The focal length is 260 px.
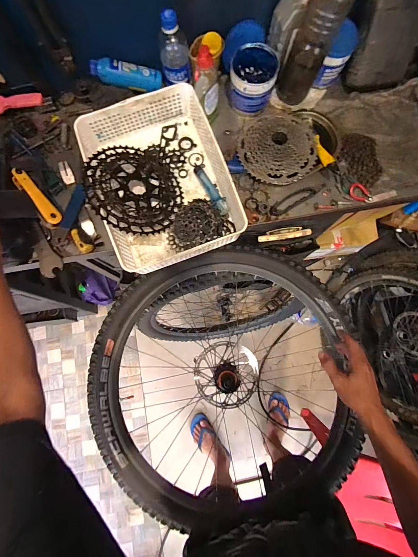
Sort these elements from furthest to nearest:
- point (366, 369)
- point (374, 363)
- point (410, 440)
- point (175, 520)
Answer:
point (374, 363), point (410, 440), point (175, 520), point (366, 369)

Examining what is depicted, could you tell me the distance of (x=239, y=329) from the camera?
50.28 inches

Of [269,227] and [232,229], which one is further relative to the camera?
[269,227]

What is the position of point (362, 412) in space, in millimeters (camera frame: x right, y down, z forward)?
(270, 234, 462)

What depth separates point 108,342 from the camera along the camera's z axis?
668mm

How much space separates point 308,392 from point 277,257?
0.896 m

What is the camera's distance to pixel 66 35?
514mm

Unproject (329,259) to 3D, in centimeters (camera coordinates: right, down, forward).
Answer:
(64.3, -10.1, 140.8)

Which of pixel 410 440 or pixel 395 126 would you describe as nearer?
pixel 395 126

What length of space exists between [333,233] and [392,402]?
0.748 meters

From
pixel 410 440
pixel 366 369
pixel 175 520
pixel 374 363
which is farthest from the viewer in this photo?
pixel 374 363

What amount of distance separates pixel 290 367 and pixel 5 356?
1256mm

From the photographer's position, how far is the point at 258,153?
0.579m

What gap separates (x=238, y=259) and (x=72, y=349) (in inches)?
43.53

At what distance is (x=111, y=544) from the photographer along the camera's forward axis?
0.304m

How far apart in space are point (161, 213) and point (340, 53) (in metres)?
0.548

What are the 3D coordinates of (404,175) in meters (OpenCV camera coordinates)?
(0.441, -0.232, 0.595)

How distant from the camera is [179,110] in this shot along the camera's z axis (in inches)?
22.57

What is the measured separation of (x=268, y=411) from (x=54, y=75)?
1.441m

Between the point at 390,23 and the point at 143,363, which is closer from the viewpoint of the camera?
the point at 390,23

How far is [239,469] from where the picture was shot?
1166 millimetres

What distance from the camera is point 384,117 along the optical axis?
2.082 feet

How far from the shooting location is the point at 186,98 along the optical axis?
0.551 m
